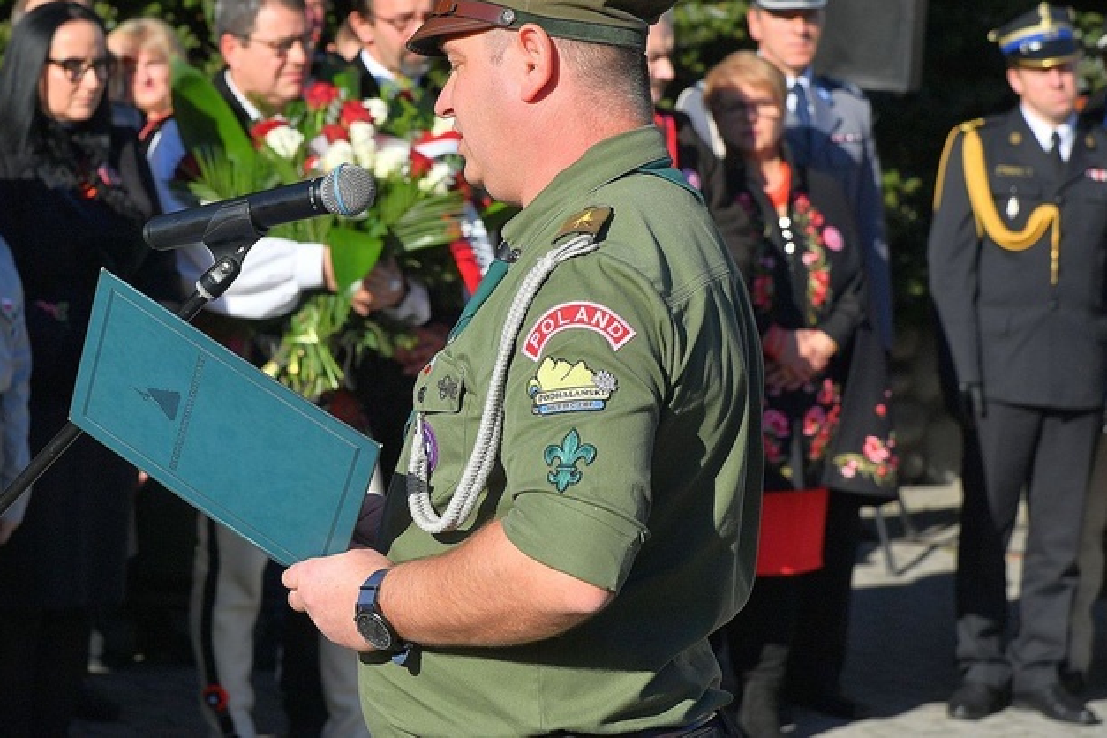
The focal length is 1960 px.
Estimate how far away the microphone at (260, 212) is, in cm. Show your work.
Edge pixels: (148, 245), (375, 182)
True size across the line of sight: about 32.6 cm
Size in pixels = sqrt((375 - 148)^2 + (245 - 182)^2) = 236 px
Depth = focal length * true size / size in pixels = 1960 * 32.6 / 236 = 270.7 cm
